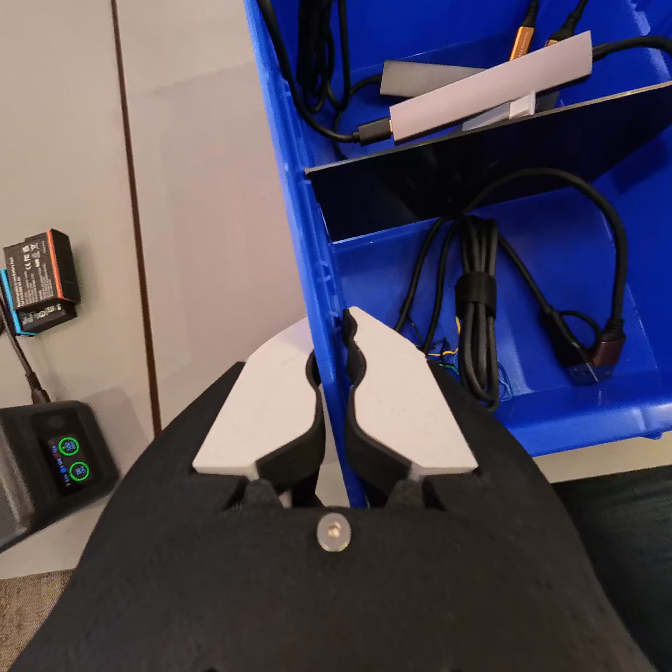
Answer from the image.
<question>I'd like the distance from the camera to the brown plug at [607, 351]. Use a full sentence.</question>
<answer>The distance from the camera to the brown plug at [607, 351] is 162 mm.</answer>
<question>Depth estimate for the surface at [643, 13], please. Use a full sentence.</question>
<answer>The distance between the lens and the surface at [643, 13] is 148 mm.</answer>
<question>Compute the depth of the surface at [358, 175] in camera coordinates. Use a full sentence.</question>
<answer>The distance between the lens and the surface at [358, 175] is 135 mm.</answer>
<question>Distance between the black charger at [54, 462] and the brown plug at [607, 351] please
Use a full sentence.</question>
<answer>Measured in 3D, the distance from the black charger at [54, 462] to the brown plug at [607, 351] is 337 mm.</answer>
